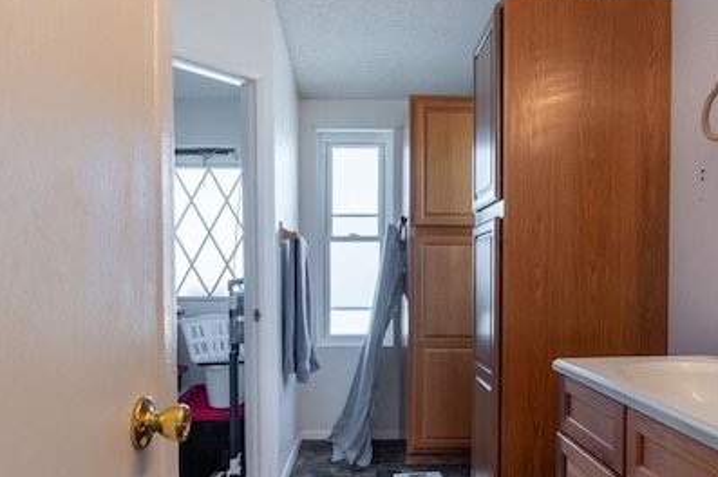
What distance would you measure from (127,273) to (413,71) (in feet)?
8.79

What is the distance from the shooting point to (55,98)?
0.48 m

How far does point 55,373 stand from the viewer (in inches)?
18.5

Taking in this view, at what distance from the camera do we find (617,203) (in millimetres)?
1598

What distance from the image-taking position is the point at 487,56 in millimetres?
1887

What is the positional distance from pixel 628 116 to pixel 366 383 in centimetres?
211

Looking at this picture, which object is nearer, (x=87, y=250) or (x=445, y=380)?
(x=87, y=250)

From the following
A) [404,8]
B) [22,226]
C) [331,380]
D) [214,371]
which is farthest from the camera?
[331,380]

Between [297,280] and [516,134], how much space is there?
1443 mm

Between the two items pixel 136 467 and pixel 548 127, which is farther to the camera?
pixel 548 127

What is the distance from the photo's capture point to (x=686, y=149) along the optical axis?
59.9 inches

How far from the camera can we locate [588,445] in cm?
118

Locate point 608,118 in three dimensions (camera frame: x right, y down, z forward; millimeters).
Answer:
(844, -402, 1614)

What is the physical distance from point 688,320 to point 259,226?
1.75 metres

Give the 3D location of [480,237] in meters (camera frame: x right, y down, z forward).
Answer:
(0.50, 0.00, 1.97)

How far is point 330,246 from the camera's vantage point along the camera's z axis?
3415mm

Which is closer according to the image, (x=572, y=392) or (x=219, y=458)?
(x=572, y=392)

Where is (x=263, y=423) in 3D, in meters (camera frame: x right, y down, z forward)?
(-0.46, 0.89, 2.30)

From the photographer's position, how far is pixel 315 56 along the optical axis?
2845 mm

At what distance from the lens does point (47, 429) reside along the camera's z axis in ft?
1.51

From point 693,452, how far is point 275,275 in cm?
191

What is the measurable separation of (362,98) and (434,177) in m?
0.89

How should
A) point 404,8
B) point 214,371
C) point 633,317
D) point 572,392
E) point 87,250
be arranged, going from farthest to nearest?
point 214,371 → point 404,8 → point 633,317 → point 572,392 → point 87,250
